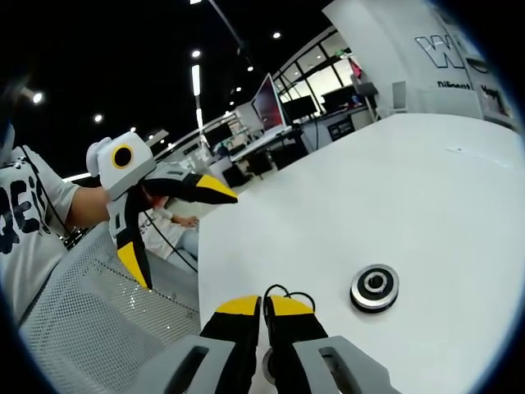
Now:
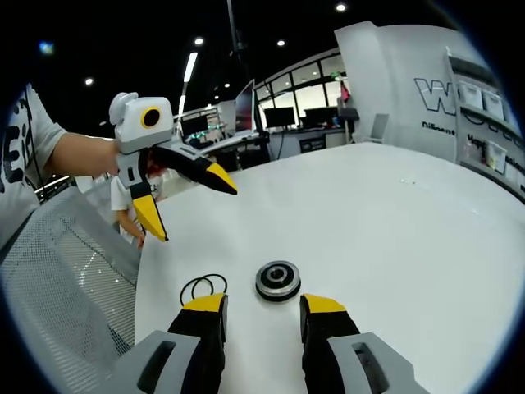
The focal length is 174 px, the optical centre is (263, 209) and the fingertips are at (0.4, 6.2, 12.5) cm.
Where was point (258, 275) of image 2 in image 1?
[355, 284]
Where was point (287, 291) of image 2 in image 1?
[387, 302]
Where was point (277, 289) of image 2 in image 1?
[377, 300]
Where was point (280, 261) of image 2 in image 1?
[375, 265]
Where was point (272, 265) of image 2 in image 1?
[369, 270]
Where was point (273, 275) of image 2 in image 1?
[371, 283]
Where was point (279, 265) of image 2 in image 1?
[376, 270]
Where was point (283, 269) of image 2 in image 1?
[382, 275]
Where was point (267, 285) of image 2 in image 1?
[364, 296]
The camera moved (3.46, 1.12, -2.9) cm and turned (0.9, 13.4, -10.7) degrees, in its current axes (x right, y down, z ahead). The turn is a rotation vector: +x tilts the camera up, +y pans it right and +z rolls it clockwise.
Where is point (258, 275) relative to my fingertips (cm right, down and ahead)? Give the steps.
Match in image 1: (355, 284)
Lens distortion: too large to triangulate
Depth ≈ 15.7 cm
Right of the camera ≈ -0.5 cm
Down from the camera ≈ 6.2 cm
Offset = (right, down, depth) - fingertips = (-0.5, 6.2, 15.7) - (0.4, 6.2, 12.5) = (-0.9, 0.0, 3.2) cm
Is that point where the fingertips would close? no
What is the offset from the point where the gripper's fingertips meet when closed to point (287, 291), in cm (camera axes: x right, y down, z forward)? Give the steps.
Match in image 1: (387, 302)
Lens distortion: too large to triangulate
Depth ≈ 13.6 cm
Right of the camera ≈ 2.0 cm
Down from the camera ≈ 7.0 cm
Offset = (right, down, depth) - fingertips = (2.0, 7.0, 13.6) - (0.4, 6.2, 12.5) = (1.6, 0.8, 1.1) cm
Is that point where the fingertips would close? maybe
